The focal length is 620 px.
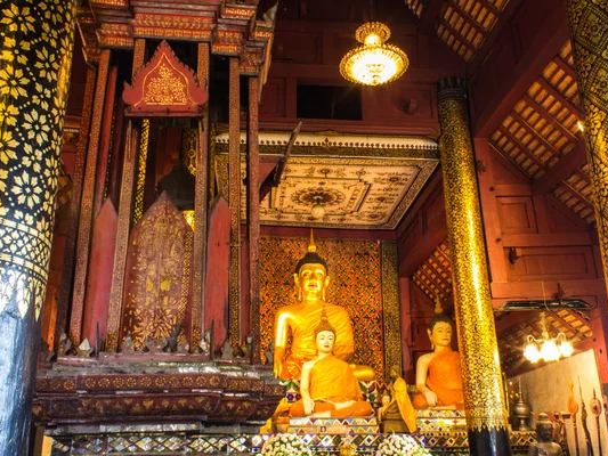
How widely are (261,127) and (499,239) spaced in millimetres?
2948

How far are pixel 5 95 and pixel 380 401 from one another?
651 centimetres

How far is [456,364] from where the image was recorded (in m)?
8.33

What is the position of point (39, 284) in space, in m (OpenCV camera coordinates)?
(-0.72, 0.15, 1.68)

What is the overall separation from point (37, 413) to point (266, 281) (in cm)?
753

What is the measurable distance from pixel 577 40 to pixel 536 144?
10.3 feet

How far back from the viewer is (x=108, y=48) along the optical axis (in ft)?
10.5

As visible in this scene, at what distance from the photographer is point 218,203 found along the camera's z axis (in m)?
2.92

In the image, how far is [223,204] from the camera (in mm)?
2919

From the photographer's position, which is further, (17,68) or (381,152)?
(381,152)

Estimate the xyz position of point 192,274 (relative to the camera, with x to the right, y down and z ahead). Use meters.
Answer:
(-0.49, 0.20, 2.74)

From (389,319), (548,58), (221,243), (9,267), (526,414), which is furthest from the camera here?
(389,319)

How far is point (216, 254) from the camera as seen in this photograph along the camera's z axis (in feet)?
9.22

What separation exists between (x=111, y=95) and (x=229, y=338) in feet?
4.72

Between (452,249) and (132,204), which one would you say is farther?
(452,249)

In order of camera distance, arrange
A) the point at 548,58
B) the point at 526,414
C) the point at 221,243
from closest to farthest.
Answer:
the point at 221,243 → the point at 548,58 → the point at 526,414

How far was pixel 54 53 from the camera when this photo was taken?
6.13ft

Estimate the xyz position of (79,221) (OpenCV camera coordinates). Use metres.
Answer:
(-1.02, -0.03, 2.81)

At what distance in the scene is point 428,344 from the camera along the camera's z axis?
33.0 feet

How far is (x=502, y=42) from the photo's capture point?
6619 mm

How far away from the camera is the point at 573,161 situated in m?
6.93

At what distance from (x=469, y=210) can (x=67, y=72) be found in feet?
18.0

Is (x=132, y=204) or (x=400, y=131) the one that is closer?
(x=132, y=204)
